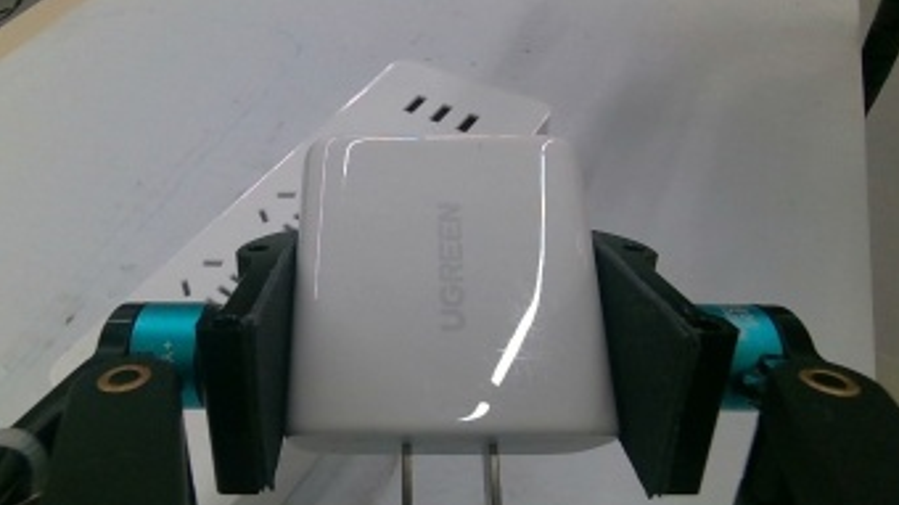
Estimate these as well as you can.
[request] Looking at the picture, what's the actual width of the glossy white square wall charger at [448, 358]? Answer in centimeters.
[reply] Roughly 4.9cm
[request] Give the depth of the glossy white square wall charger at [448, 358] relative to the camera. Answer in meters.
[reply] Roughly 0.090m
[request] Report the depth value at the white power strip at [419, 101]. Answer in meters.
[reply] Roughly 0.268m
